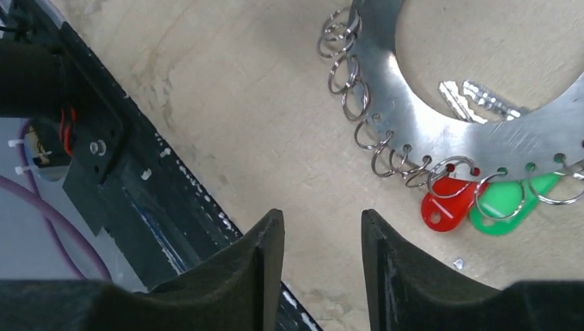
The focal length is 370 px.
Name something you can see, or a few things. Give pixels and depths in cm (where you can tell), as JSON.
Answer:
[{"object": "black rail", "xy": [127, 190], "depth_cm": 32.1}, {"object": "keyring", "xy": [556, 130]}]

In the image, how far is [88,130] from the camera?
0.333 metres

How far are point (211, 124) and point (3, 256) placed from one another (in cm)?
38.2

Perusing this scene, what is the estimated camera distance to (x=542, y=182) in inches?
6.12

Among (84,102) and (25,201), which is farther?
(25,201)

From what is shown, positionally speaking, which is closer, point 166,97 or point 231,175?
point 231,175

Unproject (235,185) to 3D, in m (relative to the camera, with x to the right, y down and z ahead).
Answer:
(-0.038, 0.014, 0.262)

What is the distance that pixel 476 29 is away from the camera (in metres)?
0.168

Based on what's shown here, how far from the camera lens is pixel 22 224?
434 millimetres

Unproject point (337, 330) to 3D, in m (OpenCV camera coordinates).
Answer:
(0.028, 0.103, 0.226)

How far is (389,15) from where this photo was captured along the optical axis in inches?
7.46

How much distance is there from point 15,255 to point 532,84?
0.536m

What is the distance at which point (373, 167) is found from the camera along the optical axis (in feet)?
0.661

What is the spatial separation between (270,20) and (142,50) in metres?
0.124

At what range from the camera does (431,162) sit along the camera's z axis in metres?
0.184

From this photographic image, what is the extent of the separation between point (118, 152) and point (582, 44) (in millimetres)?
319

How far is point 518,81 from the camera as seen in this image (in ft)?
0.524

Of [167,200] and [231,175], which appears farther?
[167,200]
